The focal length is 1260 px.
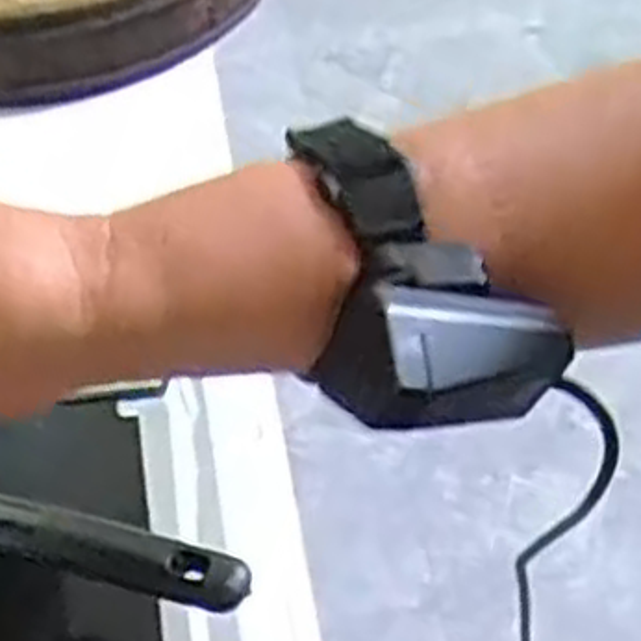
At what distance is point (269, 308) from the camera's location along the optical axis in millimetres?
339

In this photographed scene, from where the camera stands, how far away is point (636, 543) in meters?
1.754

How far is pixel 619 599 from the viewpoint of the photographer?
169.0 cm

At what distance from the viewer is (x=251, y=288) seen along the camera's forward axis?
0.333 meters

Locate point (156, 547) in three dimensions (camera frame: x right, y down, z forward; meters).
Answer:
(-0.079, 0.109, 0.602)

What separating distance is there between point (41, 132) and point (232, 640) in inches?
23.75

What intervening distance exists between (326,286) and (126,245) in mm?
54

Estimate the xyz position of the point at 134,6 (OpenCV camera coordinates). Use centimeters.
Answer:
(-17.1, -28.8, 116.9)

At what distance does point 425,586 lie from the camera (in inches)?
67.40

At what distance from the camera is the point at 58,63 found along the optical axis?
1.194 m

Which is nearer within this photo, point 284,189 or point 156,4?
point 284,189

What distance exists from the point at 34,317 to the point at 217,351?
0.055 metres

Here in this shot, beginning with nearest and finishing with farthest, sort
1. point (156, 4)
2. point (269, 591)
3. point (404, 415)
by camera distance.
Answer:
point (404, 415), point (269, 591), point (156, 4)

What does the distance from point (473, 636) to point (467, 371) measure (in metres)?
1.415

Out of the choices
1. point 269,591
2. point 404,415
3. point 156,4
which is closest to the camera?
point 404,415

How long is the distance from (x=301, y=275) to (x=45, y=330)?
6.8 centimetres

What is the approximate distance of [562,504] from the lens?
1.747 metres

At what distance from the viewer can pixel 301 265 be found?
1.096 feet

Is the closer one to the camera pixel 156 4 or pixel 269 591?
pixel 269 591

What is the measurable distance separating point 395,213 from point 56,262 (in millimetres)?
92

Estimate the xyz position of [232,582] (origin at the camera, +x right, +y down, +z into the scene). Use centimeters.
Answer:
(-4.1, 12.2, 58.3)

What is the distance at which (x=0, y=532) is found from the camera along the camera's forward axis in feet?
2.055
